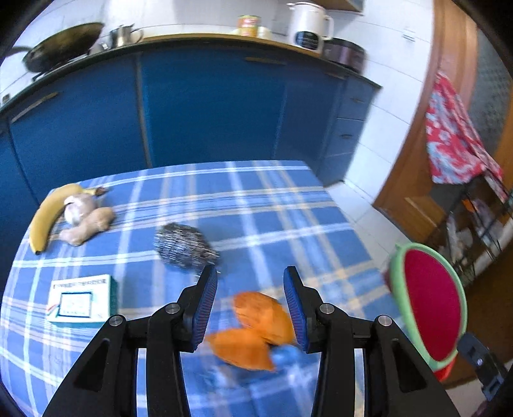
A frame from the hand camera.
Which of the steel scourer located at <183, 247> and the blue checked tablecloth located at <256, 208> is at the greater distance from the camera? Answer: The blue checked tablecloth
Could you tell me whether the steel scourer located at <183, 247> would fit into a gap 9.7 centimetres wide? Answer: Yes
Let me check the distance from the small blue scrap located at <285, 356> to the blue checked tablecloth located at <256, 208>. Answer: About 18.5 centimetres
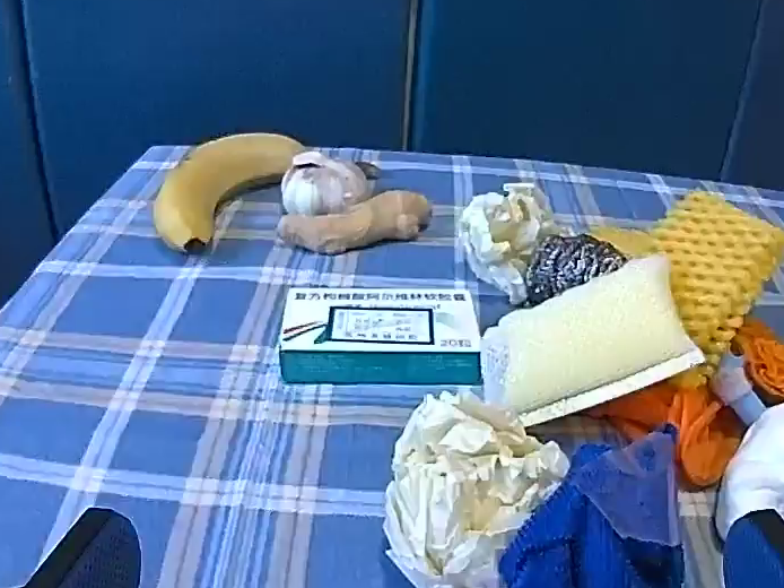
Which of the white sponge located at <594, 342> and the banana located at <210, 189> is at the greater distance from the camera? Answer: The banana
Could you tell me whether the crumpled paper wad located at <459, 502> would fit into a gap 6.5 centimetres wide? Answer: Yes
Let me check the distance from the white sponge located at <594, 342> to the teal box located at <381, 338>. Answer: About 9.4 centimetres
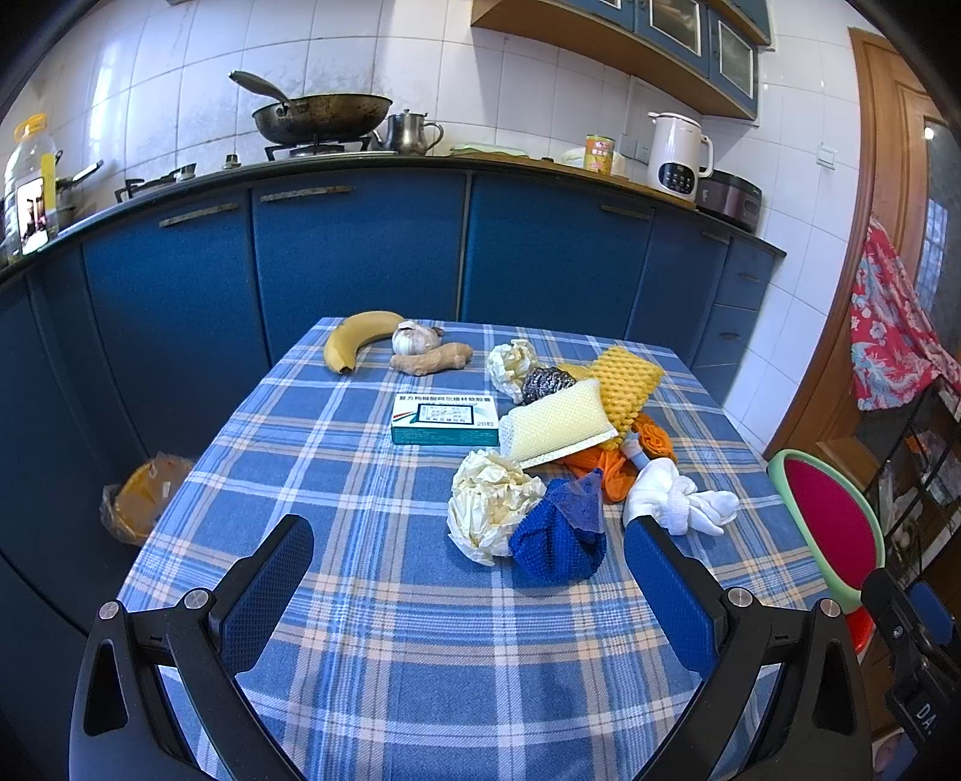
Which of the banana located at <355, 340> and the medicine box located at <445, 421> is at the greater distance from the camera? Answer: The banana
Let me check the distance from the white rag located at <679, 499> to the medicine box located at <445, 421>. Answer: About 19.5 centimetres
